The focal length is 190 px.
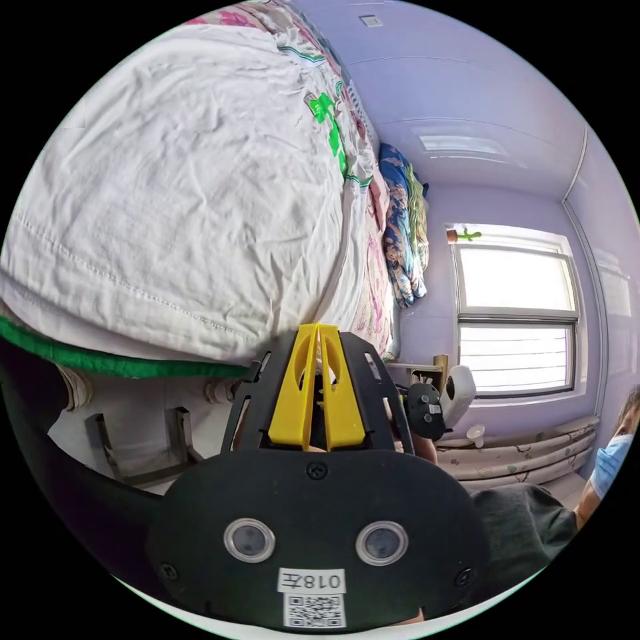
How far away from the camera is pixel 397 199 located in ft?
3.03

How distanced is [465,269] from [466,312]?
0.43m

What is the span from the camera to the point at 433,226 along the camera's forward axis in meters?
1.52

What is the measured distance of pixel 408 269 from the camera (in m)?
1.00

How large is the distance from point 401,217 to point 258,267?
1091 mm

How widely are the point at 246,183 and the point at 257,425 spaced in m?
0.14

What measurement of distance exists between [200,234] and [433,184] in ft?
8.34

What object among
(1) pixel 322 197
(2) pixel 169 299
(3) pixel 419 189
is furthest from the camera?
(3) pixel 419 189

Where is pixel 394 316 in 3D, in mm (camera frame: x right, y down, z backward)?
(532, -77, -1324)

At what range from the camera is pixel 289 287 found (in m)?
0.17

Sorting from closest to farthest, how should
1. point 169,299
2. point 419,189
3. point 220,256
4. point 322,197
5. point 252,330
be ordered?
point 169,299, point 220,256, point 252,330, point 322,197, point 419,189

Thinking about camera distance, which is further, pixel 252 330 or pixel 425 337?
pixel 425 337

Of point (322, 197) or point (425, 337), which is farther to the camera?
point (425, 337)

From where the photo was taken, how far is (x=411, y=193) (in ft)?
3.47

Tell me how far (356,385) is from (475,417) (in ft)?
5.80

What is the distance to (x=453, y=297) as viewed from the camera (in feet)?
4.54

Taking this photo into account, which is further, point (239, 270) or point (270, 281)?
point (270, 281)

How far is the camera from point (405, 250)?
0.91 m

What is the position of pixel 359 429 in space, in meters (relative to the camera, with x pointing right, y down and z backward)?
(0.014, 0.039, -0.064)

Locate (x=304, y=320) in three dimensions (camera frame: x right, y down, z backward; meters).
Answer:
(-0.020, -0.007, -0.206)

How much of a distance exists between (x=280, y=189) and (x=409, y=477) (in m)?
0.19

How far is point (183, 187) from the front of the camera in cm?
6.5

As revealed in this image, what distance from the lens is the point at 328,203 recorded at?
204 millimetres
